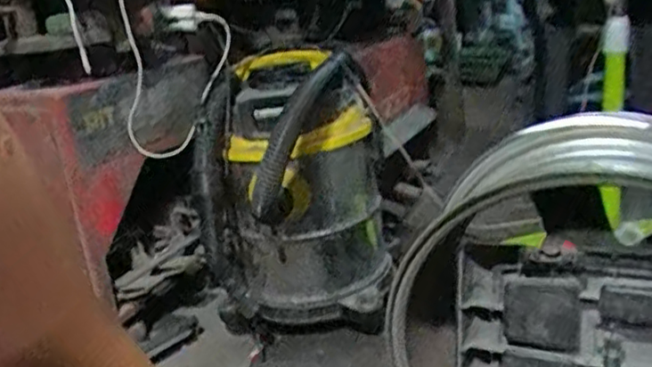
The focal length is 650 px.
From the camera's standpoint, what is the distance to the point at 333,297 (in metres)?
1.205

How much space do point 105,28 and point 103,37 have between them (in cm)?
1.6

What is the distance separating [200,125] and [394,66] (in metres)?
0.914

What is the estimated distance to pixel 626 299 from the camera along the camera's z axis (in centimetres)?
57.9

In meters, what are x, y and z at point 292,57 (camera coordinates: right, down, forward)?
(-0.061, -0.229, 1.175)

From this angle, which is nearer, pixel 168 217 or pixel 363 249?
pixel 363 249

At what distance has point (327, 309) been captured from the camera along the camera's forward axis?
47.14 inches

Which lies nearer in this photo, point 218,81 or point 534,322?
point 534,322

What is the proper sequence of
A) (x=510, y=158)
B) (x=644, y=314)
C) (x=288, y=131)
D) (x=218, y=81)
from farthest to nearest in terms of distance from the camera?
(x=218, y=81), (x=288, y=131), (x=510, y=158), (x=644, y=314)

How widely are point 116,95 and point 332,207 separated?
43.5 centimetres

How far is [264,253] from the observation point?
1.178 metres

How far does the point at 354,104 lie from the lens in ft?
3.860

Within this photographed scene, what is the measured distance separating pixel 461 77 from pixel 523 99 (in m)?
0.539

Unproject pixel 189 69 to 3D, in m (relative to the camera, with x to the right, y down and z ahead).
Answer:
(-0.274, -0.229, 1.295)

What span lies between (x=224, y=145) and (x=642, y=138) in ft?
2.163

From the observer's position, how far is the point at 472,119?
2302mm

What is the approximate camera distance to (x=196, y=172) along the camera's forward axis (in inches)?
41.07

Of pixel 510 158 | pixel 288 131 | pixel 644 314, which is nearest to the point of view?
pixel 644 314

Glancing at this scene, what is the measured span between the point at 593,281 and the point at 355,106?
2.174 ft

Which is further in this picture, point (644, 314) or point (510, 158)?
point (510, 158)

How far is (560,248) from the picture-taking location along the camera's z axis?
59.1cm

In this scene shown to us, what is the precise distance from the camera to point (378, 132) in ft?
3.960

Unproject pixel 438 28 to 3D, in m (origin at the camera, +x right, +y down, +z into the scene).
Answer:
(0.417, -0.576, 2.398)
